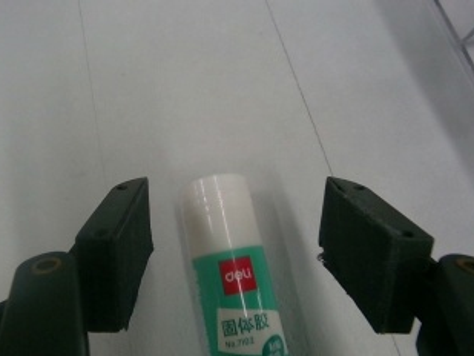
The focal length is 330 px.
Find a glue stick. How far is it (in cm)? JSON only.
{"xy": [246, 339], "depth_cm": 9.7}
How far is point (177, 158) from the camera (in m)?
0.143
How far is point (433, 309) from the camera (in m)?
0.063
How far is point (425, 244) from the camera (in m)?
0.067
